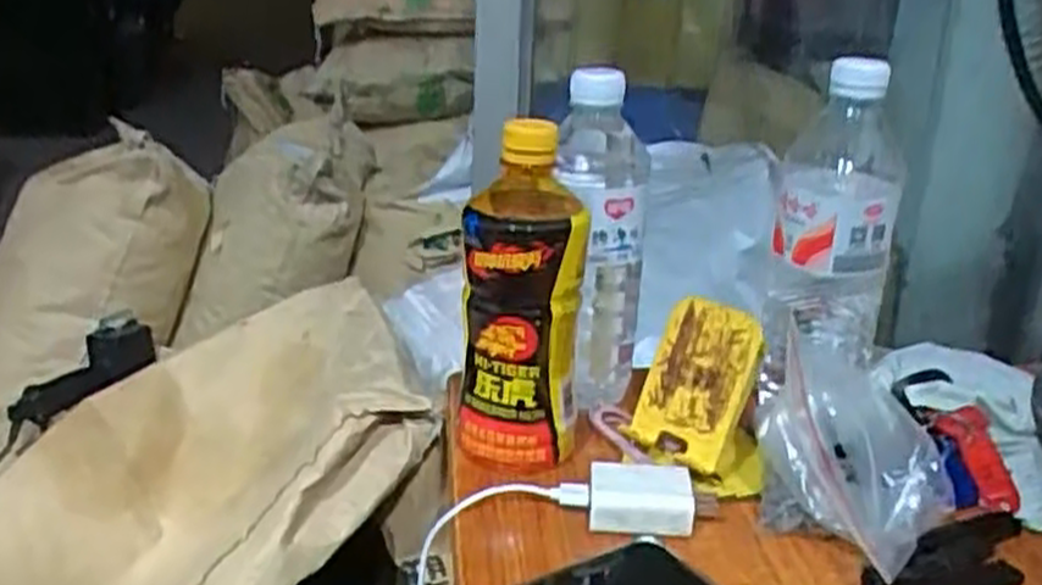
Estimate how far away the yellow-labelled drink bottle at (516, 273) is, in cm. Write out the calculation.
Edge pixels: (531, 118), (523, 471)
Real size ≈ 19.8 cm
Size in pixels = √((531 − 523)² + (471 − 118)²) = 353 px
Focal length ≈ 970 px
Depth = focal length × real size ÷ size in pixels = 970 × 19.8 ÷ 353 = 54.4 cm
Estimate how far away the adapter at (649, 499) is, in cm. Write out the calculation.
Edge pixels: (589, 496), (696, 502)
Real size ≈ 5.6 cm
Size in pixels = √((696 − 589)² + (502 − 496)²) = 107 px
Depth = focal length × real size ÷ size in pixels = 970 × 5.6 ÷ 107 = 50.8 cm
